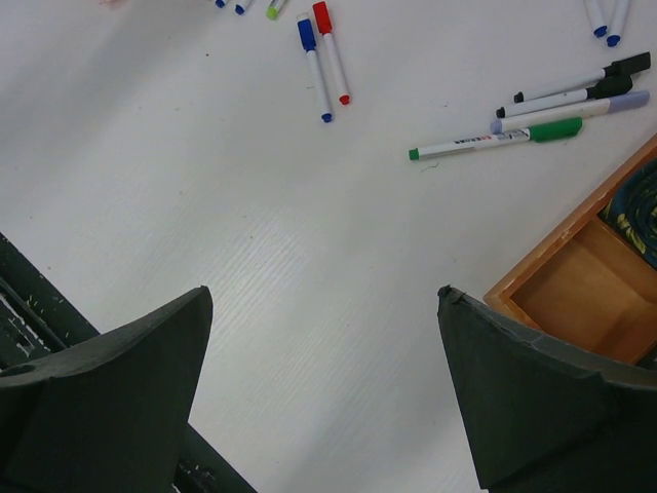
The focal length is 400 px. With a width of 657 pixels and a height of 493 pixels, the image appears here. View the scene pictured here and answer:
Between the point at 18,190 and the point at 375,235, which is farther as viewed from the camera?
the point at 18,190

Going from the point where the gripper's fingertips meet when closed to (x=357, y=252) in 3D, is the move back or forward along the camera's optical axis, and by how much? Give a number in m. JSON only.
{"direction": "forward", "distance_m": 0.198}

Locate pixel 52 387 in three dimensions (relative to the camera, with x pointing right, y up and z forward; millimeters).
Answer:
(-44, -23, 64)

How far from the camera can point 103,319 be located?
377mm

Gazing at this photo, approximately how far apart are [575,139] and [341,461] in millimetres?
330

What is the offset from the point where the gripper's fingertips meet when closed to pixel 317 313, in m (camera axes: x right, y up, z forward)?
(-0.007, -0.040, 0.196)

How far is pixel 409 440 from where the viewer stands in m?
0.318

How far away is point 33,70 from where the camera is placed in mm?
436

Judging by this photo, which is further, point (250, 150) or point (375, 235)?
point (250, 150)

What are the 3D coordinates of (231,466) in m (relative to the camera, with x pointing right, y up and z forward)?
(-0.082, -0.186, 0.338)

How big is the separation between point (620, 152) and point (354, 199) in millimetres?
221

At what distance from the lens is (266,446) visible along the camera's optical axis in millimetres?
336

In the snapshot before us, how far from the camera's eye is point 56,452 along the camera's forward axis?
0.066 m

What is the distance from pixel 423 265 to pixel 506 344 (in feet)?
0.813

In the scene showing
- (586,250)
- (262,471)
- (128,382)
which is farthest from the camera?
(262,471)

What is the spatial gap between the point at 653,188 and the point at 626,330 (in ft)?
0.340

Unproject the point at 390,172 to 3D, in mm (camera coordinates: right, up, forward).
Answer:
(55, 67, 354)

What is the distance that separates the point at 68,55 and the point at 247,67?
0.686 ft

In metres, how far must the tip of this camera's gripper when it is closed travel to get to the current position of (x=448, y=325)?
0.046

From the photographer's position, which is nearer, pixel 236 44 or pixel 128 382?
pixel 128 382

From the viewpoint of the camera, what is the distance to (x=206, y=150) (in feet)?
1.267

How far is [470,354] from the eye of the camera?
11.5 cm

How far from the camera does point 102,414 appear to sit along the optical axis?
0.078 m

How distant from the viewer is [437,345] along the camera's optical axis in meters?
0.325

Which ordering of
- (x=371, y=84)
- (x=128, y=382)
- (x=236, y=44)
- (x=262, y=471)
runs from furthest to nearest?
(x=236, y=44) → (x=371, y=84) → (x=262, y=471) → (x=128, y=382)

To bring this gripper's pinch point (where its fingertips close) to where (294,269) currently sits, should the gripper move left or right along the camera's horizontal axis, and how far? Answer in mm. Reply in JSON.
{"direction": "left", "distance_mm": 28}
